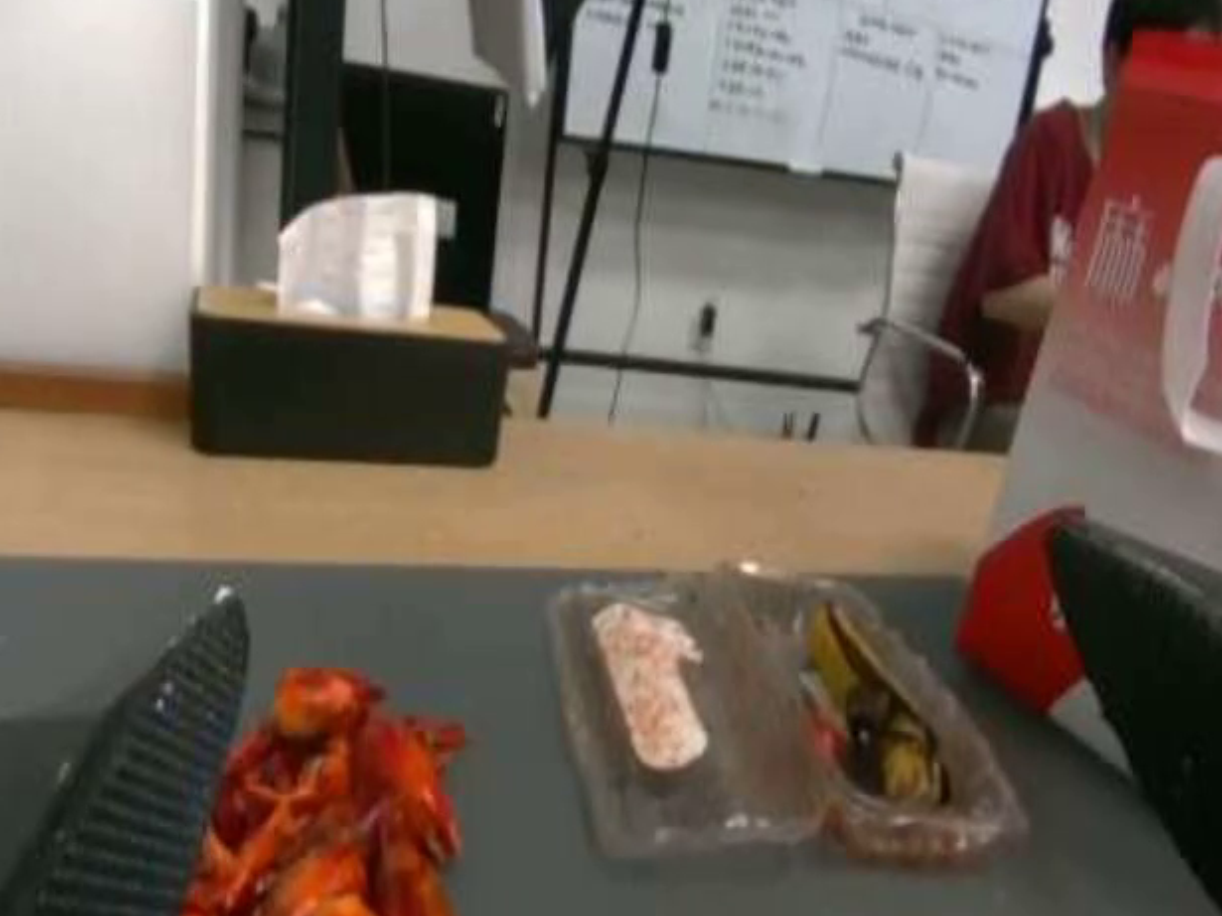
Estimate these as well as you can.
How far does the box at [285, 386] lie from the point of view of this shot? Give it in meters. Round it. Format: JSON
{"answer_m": 0.69}
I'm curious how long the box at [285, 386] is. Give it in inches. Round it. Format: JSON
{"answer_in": 9}
